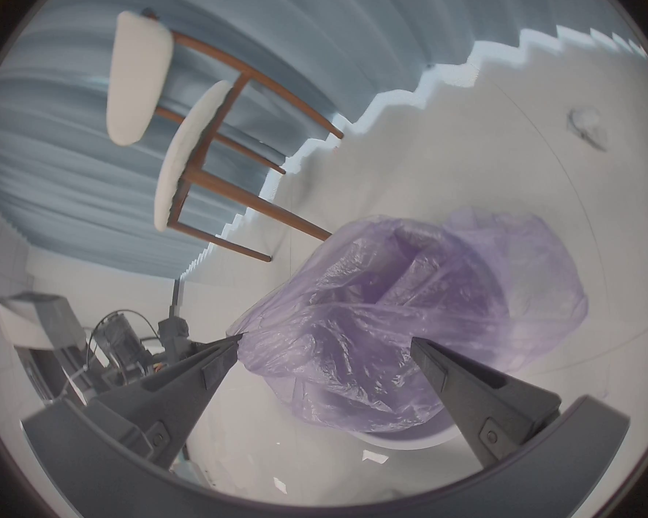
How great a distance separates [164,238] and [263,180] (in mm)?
1109

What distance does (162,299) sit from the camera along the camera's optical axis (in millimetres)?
2647

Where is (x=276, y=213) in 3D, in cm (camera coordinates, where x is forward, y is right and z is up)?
(36.9, -9.7, 9.1)

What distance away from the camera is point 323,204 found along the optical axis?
2.029 ft

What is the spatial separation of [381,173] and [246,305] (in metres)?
0.806

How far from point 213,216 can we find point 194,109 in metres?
0.951

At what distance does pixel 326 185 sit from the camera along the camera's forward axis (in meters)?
0.628

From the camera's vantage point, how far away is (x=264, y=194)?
36.23 inches

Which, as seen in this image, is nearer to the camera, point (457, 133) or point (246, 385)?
point (457, 133)

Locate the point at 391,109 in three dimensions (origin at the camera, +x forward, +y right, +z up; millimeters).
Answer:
(484, 215, 478)

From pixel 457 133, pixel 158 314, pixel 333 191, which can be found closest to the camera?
pixel 457 133

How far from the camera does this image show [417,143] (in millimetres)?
414

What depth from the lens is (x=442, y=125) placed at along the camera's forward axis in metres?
0.367

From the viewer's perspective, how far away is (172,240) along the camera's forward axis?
52.66 inches

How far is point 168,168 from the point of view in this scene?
22.4 cm

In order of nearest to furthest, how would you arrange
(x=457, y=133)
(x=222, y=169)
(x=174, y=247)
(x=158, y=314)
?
(x=457, y=133) → (x=222, y=169) → (x=174, y=247) → (x=158, y=314)

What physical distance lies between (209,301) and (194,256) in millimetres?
727

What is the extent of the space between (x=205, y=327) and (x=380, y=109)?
1760 millimetres

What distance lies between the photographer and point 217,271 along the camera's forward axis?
1.278 m

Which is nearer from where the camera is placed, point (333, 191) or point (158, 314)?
point (333, 191)

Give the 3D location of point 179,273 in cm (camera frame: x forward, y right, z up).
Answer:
(242.2, -217.8, -23.3)

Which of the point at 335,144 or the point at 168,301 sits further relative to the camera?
the point at 168,301

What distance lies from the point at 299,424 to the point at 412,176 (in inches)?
32.43
